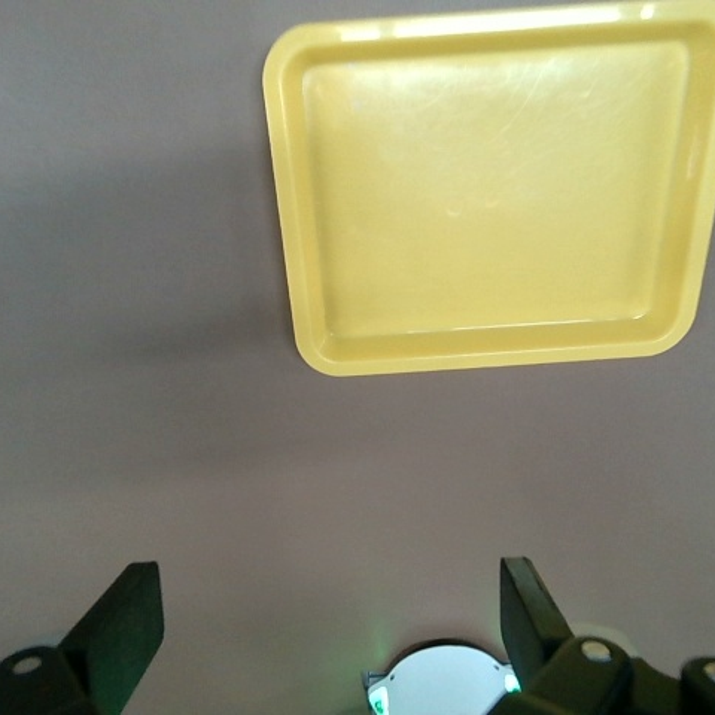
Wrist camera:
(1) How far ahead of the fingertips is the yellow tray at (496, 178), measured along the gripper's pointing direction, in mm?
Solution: 304 mm
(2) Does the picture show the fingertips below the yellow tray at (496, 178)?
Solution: Yes
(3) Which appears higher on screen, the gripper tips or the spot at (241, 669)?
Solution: The gripper tips
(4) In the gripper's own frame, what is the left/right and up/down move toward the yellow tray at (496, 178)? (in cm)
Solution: Right 11.2 cm, then up 16.7 cm
